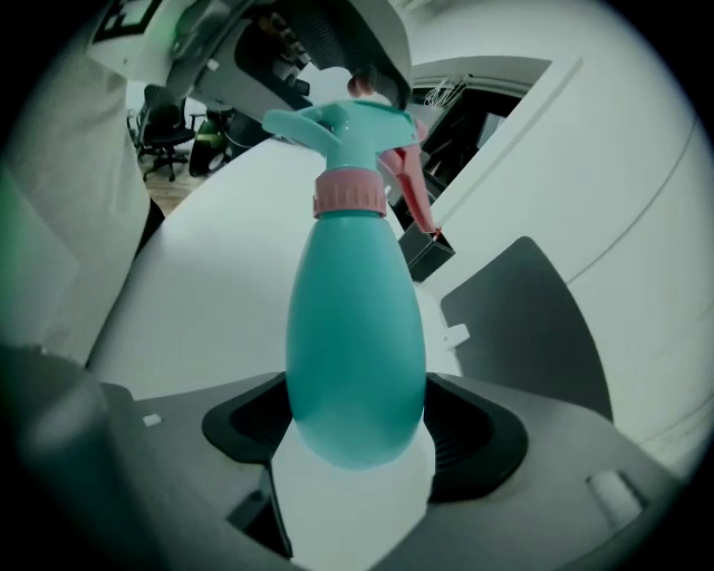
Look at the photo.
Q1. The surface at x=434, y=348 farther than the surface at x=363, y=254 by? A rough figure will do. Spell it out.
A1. Nine inches.

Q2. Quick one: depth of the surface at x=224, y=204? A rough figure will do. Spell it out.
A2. Ten inches.

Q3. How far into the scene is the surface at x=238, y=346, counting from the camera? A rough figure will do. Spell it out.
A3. Six inches.

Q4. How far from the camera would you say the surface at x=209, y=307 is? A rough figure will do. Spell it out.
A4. Six inches.

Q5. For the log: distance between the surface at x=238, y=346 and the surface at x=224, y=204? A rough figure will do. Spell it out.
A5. Eleven inches.

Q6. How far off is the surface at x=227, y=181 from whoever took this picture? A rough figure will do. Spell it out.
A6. Twelve inches.

